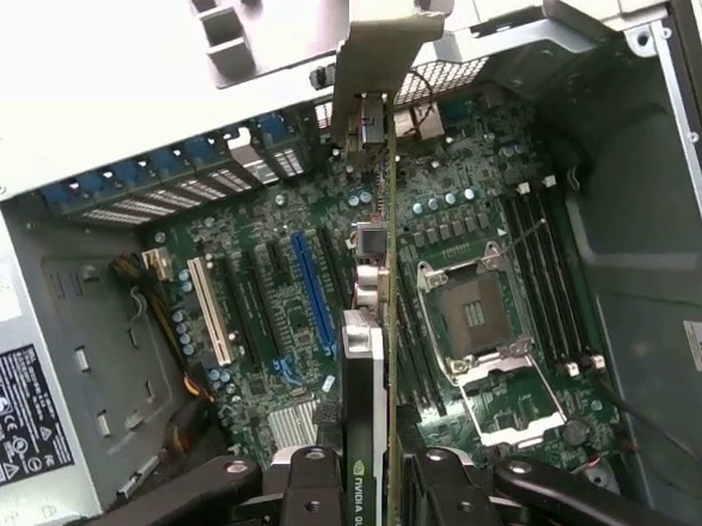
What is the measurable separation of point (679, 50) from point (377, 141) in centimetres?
18.0

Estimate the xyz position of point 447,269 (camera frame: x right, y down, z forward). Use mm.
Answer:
(75, 5, 369)

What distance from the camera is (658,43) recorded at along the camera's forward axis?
0.736ft

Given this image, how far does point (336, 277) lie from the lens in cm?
36.6

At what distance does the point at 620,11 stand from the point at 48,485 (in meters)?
0.364

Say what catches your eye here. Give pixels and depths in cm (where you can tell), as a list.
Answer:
- gpu [370,367]: 13.0 cm
- processor socket [475,311]: 37.5 cm
- bracket [379,55]

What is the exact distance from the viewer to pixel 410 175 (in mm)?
374

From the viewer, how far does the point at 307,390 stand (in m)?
0.375

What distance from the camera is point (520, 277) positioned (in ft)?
1.232

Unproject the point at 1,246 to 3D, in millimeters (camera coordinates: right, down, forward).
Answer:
(-174, -8, 228)

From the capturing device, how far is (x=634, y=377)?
0.348m

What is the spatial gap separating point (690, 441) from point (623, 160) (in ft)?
0.605

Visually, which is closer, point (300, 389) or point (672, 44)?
point (672, 44)

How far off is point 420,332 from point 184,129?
0.765 feet

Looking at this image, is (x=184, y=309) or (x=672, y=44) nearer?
(x=672, y=44)

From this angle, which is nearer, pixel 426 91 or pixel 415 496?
pixel 415 496

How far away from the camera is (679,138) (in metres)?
0.227

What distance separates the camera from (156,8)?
386 mm
